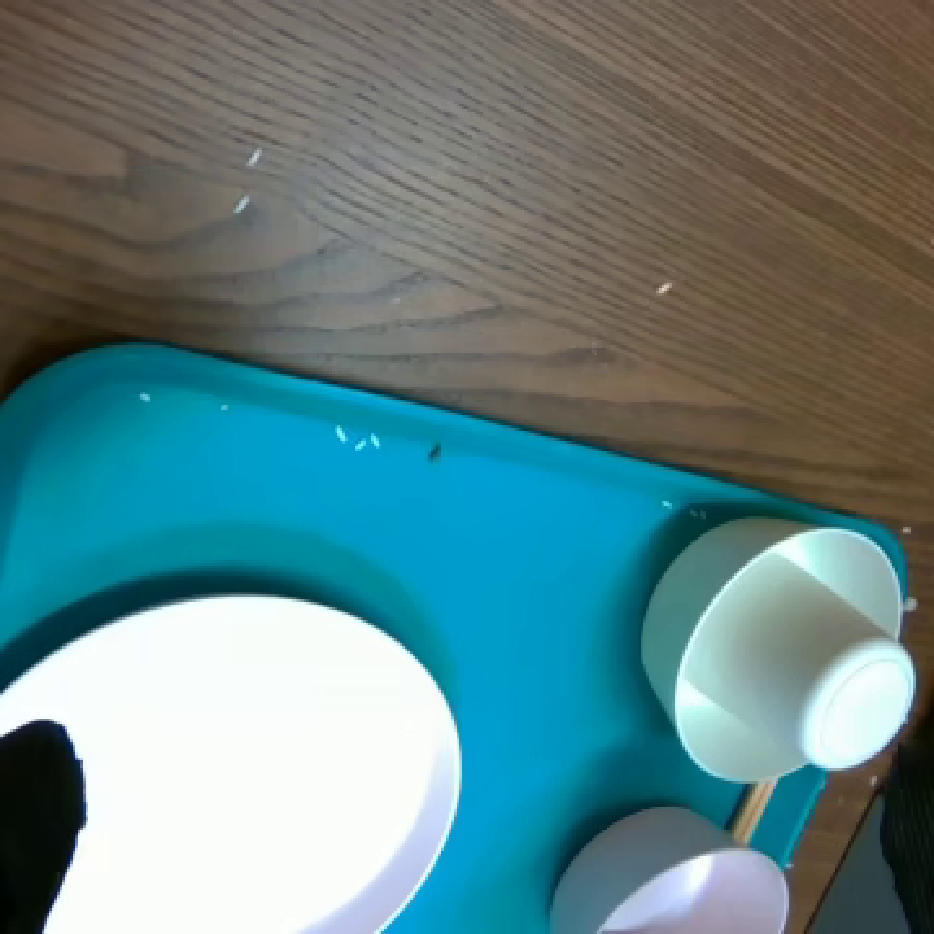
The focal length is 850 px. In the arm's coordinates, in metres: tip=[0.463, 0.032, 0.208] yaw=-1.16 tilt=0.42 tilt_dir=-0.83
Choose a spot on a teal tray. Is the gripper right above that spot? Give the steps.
Teal tray: pixel (185, 476)
Spot straight below the gripper: (239, 389)
Gap right in the picture ≈ -0.019 m
Gap up in the picture ≈ -0.029 m
Picture right, in the arm's axes = (cos(yaw), sin(yaw)) = (cos(-1.16), sin(-1.16)) = (0.399, -0.917)
Picture up, in the arm's axes = (-sin(yaw), cos(yaw)) = (0.917, 0.399)
Move = gap right * picture right + gap up * picture up = -0.019 * (0.399, -0.917) + (-0.029) * (0.917, 0.399) = (-0.034, 0.006) m
Goal = tip + move = (0.463, 0.032) + (-0.034, 0.006) = (0.429, 0.038) m
Length of the move = sqrt((-0.034)^2 + 0.006^2) = 0.035 m
Lined up (within 0.02 m)? 0.035 >= 0.02, so no
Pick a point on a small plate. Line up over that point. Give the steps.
Small plate: pixel (255, 714)
Spot straight below the gripper: (239, 389)
Gap right in the picture ≈ -0.004 m
Gap up in the picture ≈ -0.120 m
Picture right, in the arm's axes = (cos(yaw), sin(yaw)) = (cos(-1.16), sin(-1.16)) = (0.399, -0.917)
Picture up, in the arm's axes = (-sin(yaw), cos(yaw)) = (0.917, 0.399)
Move = gap right * picture right + gap up * picture up = -0.004 * (0.399, -0.917) + (-0.120) * (0.917, 0.399) = (-0.112, -0.044) m
Goal = tip + move = (0.463, 0.032) + (-0.112, -0.044) = (0.351, -0.012) m
Length of the move = sqrt((-0.112)^2 + (-0.044)^2) = 0.120 m
Lined up before the move (within 0.02 m)? 0.120 >= 0.02, so no
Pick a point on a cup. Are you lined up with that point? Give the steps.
Cup: pixel (665, 878)
Spot straight below the gripper: (239, 389)
Gap right in the picture ≈ 0.157 m
Gap up in the picture ≈ -0.223 m
Picture right, in the arm's axes = (cos(yaw), sin(yaw)) = (cos(-1.16), sin(-1.16)) = (0.399, -0.917)
Picture up, in the arm's axes = (-sin(yaw), cos(yaw)) = (0.917, 0.399)
Move = gap right * picture right + gap up * picture up = 0.157 * (0.399, -0.917) + (-0.223) * (0.917, 0.399) = (-0.142, -0.233) m
Goal = tip + move = (0.463, 0.032) + (-0.142, -0.233) = (0.321, -0.201) m
Length of the move = sqrt((-0.142)^2 + (-0.233)^2) = 0.273 m
Lined up (within 0.02 m)? 0.273 >= 0.02, so no
